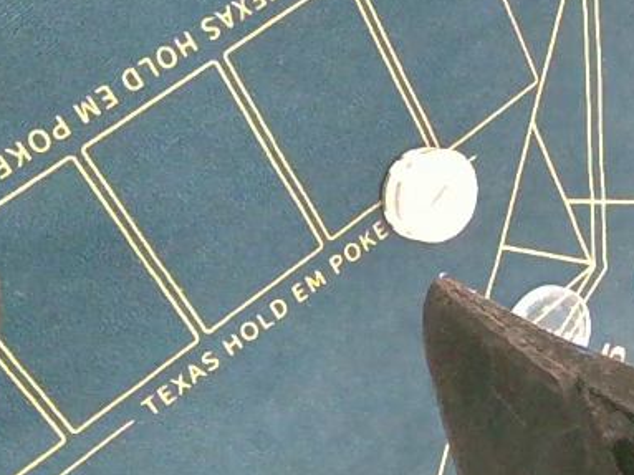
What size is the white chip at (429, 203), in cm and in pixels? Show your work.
True size ≈ 4.1 cm
Edge pixels: (425, 242), (435, 148)
Size in the image = √((435 - 425)² + (242 - 148)²) = 95 px
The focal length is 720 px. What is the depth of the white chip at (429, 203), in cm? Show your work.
Depth = focal length · true size / size in the image = 720 · 4.1 / 95 = 31.1 cm
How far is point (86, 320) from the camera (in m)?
0.265
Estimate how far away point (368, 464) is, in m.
0.322
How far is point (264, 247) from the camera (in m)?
0.285
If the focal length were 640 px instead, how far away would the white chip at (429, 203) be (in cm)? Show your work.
Depth = focal length · true size / size in the image = 640 · 4.1 / 95 = 27.6 cm
